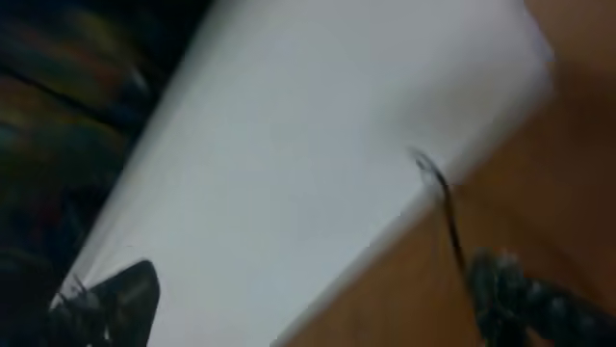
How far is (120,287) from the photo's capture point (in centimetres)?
7.7

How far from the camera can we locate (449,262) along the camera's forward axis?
16.17 inches

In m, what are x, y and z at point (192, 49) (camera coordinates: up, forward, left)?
(0.124, 0.315, 0.115)

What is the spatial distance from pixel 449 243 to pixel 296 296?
0.295 meters

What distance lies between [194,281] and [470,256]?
0.394m

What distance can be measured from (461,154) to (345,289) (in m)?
0.286

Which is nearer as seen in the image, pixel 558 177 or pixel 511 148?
pixel 558 177

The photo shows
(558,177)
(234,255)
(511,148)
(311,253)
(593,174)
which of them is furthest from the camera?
(311,253)

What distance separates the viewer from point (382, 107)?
0.399 m

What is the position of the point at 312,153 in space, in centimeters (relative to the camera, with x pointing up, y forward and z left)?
(2.4, 40.8, -1.0)

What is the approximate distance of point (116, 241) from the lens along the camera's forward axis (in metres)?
0.399

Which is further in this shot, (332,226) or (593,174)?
(332,226)

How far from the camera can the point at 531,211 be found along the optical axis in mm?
360

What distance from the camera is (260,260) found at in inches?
19.50

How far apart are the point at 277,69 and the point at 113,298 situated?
29.5cm

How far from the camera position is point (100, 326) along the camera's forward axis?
72 mm

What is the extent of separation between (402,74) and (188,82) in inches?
9.78

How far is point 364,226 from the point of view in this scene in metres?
0.522

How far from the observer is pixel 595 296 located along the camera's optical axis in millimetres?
295

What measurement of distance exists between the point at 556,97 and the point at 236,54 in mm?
387

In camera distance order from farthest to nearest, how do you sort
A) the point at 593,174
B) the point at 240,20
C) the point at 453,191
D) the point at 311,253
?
the point at 311,253 → the point at 453,191 → the point at 593,174 → the point at 240,20

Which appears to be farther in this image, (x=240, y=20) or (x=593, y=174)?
(x=593, y=174)

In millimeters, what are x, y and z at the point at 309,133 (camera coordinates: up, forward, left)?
(48, 389, -6)
